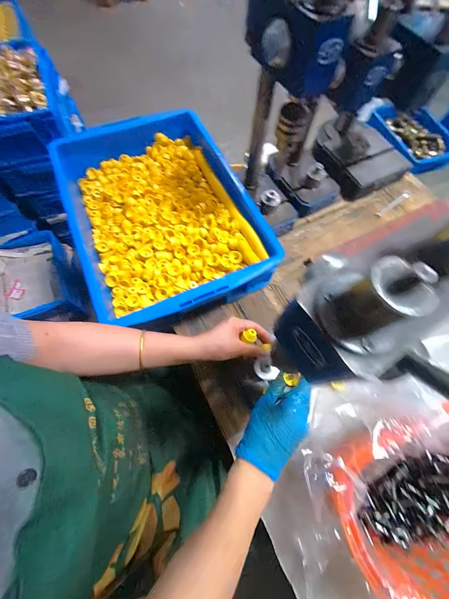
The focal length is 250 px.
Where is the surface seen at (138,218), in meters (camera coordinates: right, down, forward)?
(-0.193, -0.180, 0.550)

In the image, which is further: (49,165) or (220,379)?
(49,165)

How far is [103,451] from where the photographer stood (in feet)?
1.030

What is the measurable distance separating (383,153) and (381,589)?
86.8cm

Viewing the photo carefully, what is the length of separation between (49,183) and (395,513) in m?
1.246

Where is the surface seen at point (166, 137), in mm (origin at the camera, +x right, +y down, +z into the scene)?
(-147, -408, 622)

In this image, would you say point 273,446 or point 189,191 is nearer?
point 273,446

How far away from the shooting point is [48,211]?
37.27 inches

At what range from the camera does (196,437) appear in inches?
17.99

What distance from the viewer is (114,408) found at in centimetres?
36.7

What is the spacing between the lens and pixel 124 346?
0.350 meters

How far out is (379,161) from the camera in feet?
2.171

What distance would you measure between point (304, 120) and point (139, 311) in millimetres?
413

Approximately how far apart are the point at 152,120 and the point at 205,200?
23.4 centimetres

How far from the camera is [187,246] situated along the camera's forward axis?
516 mm

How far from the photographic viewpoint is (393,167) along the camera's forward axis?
642mm

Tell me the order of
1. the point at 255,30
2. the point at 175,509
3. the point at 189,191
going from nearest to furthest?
the point at 255,30 → the point at 175,509 → the point at 189,191

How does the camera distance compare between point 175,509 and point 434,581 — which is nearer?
point 434,581

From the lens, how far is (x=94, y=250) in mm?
532

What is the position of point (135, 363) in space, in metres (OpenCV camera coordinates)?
(-0.131, 0.093, 0.360)

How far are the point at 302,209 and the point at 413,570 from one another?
67.1cm

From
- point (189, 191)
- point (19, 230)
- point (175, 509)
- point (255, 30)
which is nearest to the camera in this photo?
point (255, 30)

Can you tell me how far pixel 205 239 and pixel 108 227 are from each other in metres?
0.231
